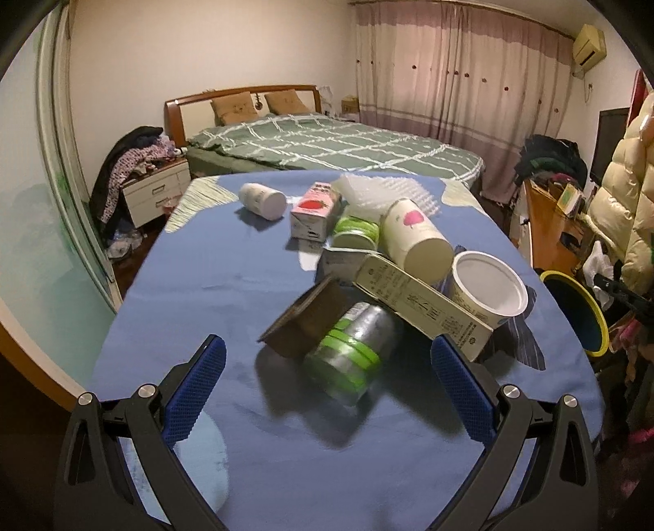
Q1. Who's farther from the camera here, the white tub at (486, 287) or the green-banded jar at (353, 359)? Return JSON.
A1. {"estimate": "white tub"}

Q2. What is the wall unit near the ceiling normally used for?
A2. cooling the room

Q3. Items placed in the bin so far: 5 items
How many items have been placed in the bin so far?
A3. 5 items

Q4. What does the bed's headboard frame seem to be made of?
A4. wood

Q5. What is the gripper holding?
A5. nothing

